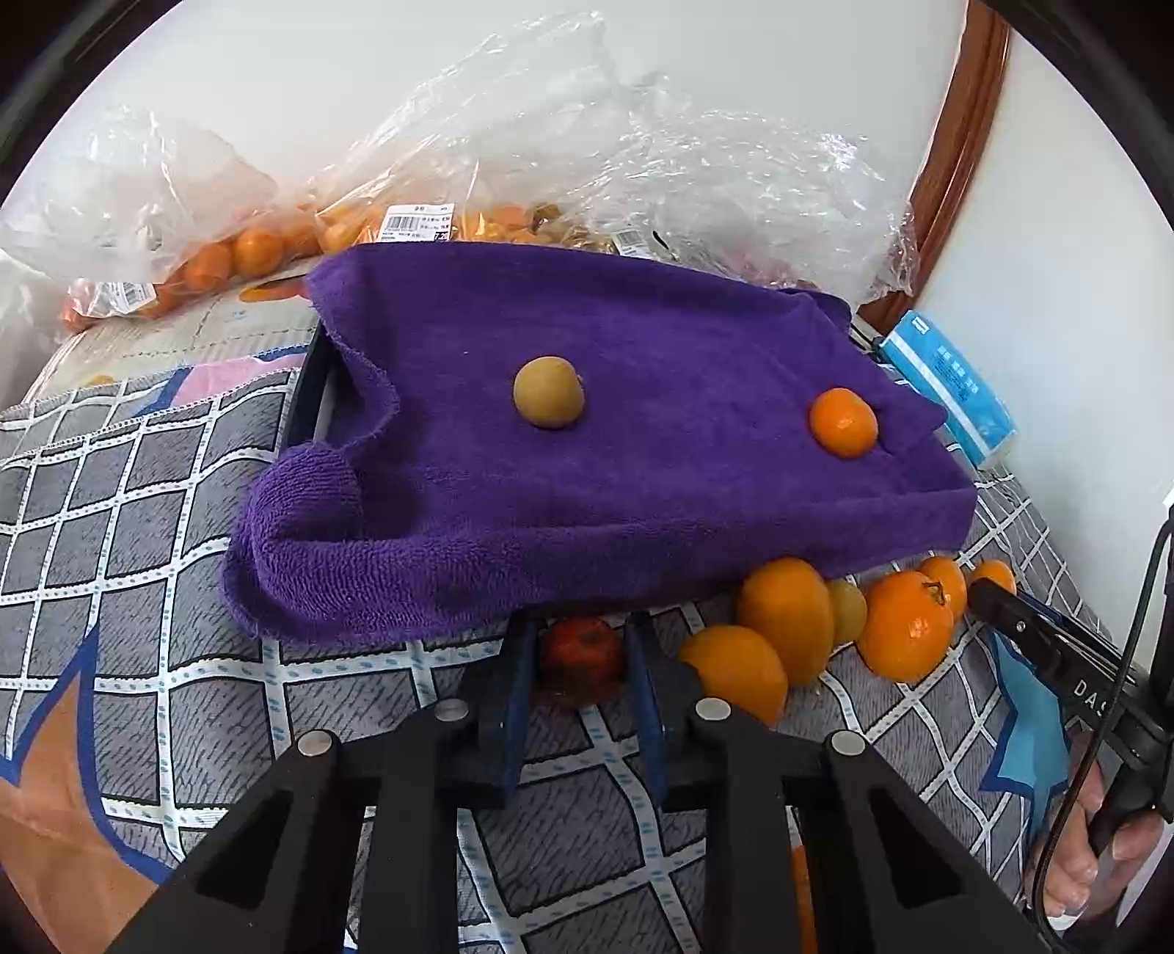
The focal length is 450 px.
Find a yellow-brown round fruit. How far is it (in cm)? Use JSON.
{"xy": [548, 389], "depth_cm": 16.0}
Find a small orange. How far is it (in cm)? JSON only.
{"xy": [841, 422], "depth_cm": 20.5}
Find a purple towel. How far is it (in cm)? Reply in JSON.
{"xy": [438, 514], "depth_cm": 13.6}
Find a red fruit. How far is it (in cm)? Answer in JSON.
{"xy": [580, 654], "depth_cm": 10.5}
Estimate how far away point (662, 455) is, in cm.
18.0
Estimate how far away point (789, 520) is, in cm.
12.8
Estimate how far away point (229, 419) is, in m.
0.141
